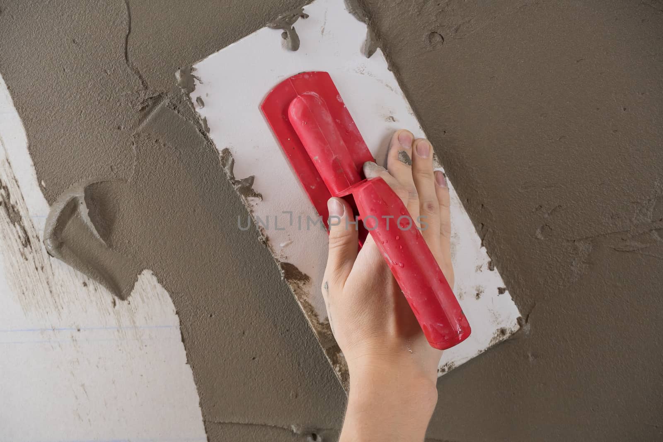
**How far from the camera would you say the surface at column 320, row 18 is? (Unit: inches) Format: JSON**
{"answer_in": 14.0}

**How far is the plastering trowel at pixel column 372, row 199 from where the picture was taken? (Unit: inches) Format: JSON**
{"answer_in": 12.0}

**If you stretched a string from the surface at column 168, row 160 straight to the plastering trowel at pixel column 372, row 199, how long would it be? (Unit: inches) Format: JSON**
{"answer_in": 6.6}

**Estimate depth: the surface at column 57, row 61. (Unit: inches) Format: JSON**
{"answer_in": 14.8}

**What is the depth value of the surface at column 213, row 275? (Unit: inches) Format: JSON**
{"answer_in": 14.6}

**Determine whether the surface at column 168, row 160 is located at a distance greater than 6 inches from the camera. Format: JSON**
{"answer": true}

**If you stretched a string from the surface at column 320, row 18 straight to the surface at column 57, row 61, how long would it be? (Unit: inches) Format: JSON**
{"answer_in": 8.2}

